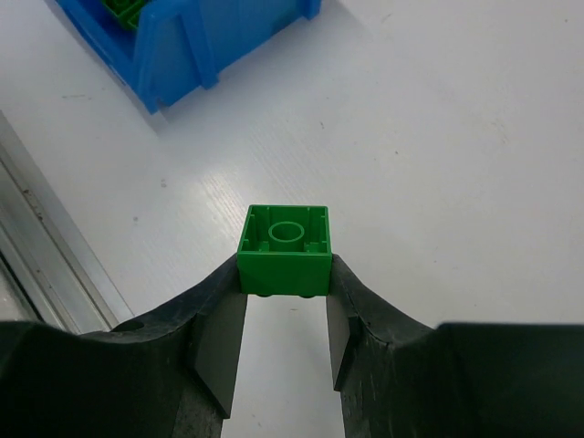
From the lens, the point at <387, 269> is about 32.1 centimetres away.
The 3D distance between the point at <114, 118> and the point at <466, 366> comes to 38.1 centimetres.
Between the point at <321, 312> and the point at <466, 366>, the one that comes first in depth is the point at <466, 366>.
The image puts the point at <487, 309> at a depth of 31.7 centimetres.
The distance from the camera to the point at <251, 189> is 33.2 centimetres.
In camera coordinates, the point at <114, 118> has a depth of 34.1 centimetres.
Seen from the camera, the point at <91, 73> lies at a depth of 35.2 centimetres.
